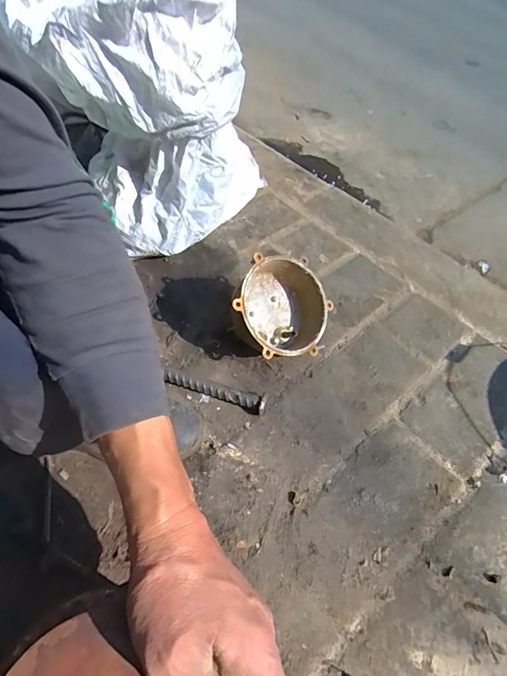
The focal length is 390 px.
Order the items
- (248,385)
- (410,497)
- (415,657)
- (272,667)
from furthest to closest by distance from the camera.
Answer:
1. (248,385)
2. (410,497)
3. (415,657)
4. (272,667)

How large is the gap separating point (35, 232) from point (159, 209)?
0.442m

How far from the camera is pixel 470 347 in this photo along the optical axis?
2.109 ft

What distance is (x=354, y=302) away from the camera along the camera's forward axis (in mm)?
686

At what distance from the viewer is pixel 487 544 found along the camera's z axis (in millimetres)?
471

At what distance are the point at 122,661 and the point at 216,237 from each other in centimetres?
66.8

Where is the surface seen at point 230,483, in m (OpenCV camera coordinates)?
(-0.029, 0.180, 0.486)

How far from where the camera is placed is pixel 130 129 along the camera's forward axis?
0.590 m

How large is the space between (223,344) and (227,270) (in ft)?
0.556

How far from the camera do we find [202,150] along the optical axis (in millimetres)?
637

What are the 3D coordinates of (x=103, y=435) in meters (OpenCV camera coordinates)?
(-0.097, 0.064, 0.256)

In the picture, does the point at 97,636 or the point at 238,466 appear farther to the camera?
the point at 238,466

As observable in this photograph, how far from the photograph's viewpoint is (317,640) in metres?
0.404

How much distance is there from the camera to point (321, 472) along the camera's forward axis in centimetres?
50.3

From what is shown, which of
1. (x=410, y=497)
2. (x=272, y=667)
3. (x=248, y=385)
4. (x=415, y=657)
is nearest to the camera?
(x=272, y=667)

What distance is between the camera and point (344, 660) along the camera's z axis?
39.7cm

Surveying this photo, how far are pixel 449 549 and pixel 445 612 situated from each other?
0.065 meters

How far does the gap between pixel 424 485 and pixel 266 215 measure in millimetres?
590

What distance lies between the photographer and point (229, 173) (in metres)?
0.683

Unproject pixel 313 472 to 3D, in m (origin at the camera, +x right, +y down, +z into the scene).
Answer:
(0.077, 0.172, 0.502)

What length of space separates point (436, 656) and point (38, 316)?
0.498m

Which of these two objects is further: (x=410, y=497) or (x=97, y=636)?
(x=410, y=497)
